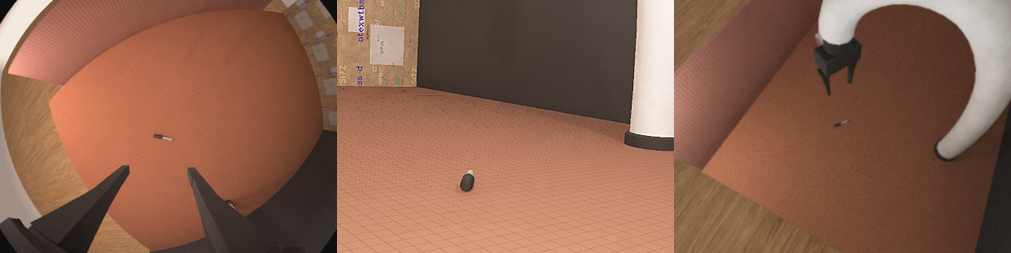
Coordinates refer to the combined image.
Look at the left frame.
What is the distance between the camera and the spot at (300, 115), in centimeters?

It's roughly 38.6 cm from the lens.

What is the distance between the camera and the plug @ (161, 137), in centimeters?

It's roughly 37.1 cm from the lens.

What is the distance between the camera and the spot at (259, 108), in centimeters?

It's roughly 37.9 cm from the lens.

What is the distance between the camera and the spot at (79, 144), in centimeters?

It's roughly 38.1 cm from the lens.

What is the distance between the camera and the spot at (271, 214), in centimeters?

It's roughly 33.7 cm from the lens.

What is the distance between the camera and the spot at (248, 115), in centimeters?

It's roughly 38.1 cm from the lens.

